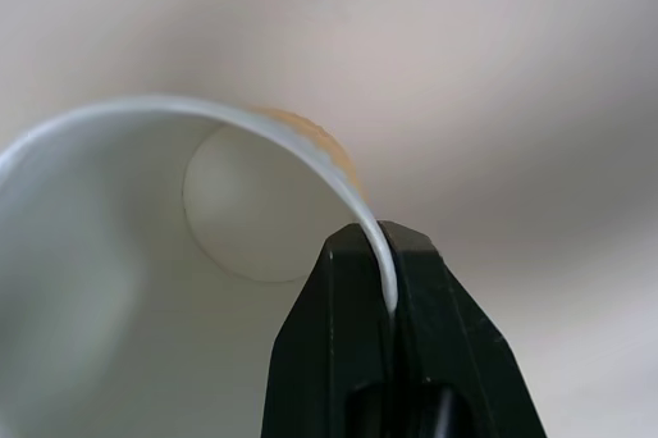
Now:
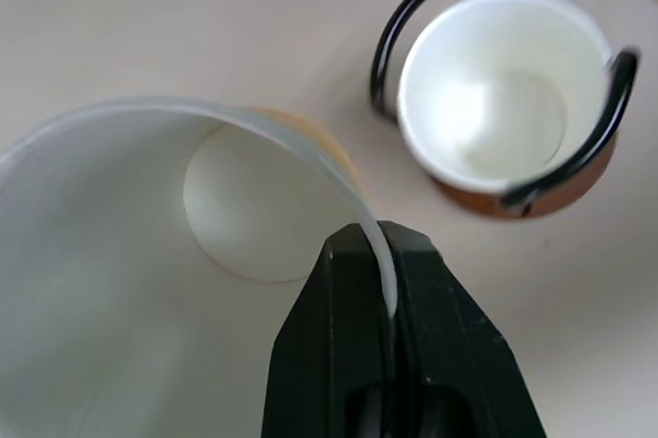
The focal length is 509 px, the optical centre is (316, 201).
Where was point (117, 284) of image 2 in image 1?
moved
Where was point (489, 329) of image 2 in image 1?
on the gripper
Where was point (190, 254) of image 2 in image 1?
moved
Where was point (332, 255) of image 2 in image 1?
on the gripper
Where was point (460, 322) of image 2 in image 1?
on the gripper
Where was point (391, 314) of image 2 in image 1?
on the gripper
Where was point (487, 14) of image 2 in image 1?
out of view
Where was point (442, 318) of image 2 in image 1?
on the gripper
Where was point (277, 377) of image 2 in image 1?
on the gripper
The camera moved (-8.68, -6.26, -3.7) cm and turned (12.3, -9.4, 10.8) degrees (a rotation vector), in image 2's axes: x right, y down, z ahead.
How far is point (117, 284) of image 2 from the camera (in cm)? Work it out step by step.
Same point in image 1: it moved, so can't triangulate
Estimated depth ≈ 11.0 cm
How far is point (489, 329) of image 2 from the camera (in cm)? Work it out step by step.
Same point in image 1: it moves with the camera, so can't triangulate
Estimated depth ≈ 6.5 cm
